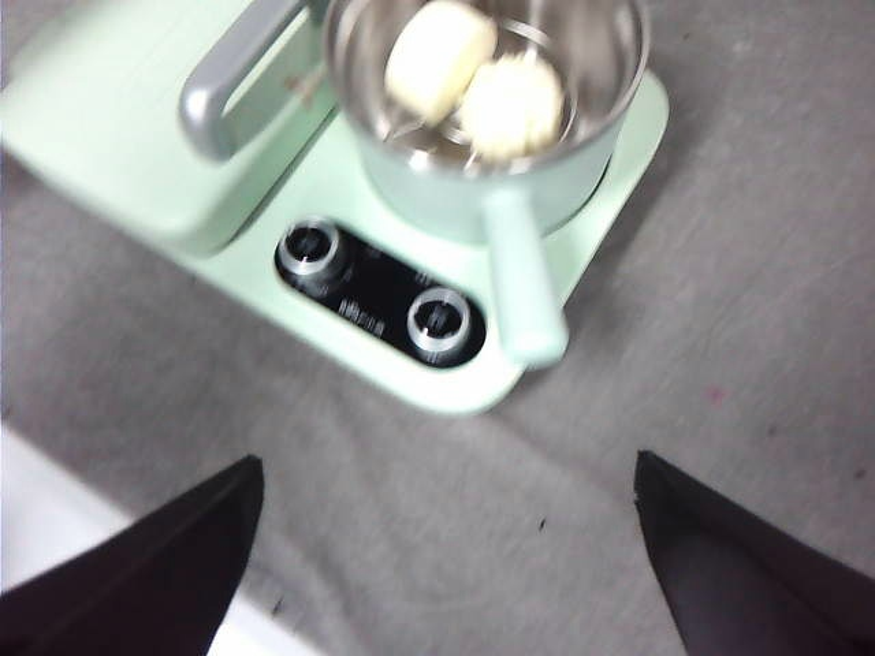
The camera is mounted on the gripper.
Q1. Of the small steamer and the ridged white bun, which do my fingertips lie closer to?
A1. small steamer

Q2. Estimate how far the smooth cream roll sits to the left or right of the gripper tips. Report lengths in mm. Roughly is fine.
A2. 6 left

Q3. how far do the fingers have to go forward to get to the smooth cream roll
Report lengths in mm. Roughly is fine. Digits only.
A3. 234

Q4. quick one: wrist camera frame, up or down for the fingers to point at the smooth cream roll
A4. up

